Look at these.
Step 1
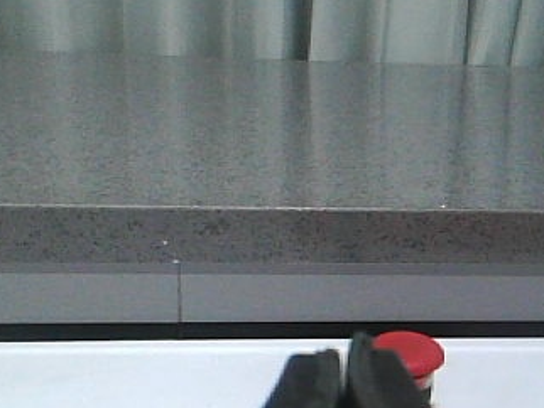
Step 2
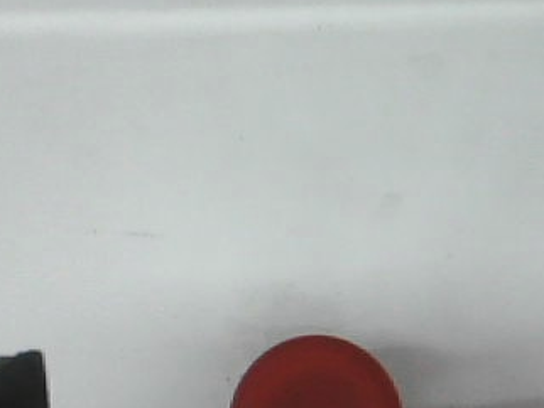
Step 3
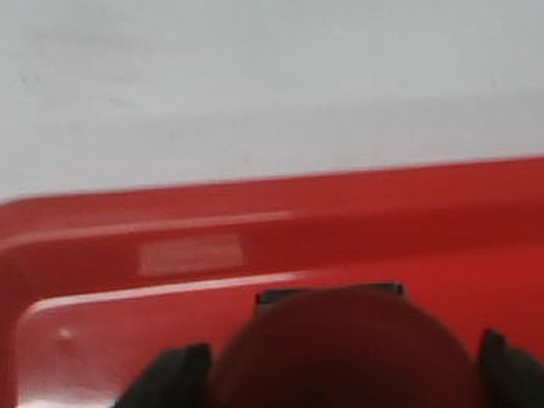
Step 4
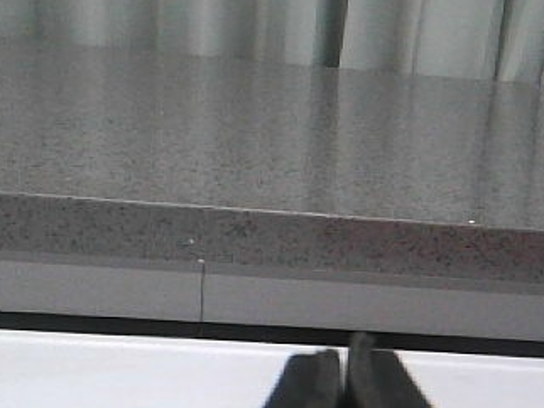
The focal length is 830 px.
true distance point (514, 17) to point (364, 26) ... 21.6 centimetres.
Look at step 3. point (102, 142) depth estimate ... 26.7 centimetres.
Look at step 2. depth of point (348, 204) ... 27.3 centimetres.
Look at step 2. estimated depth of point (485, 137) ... 28.0 centimetres.
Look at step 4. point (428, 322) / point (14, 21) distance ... 83.4 centimetres.
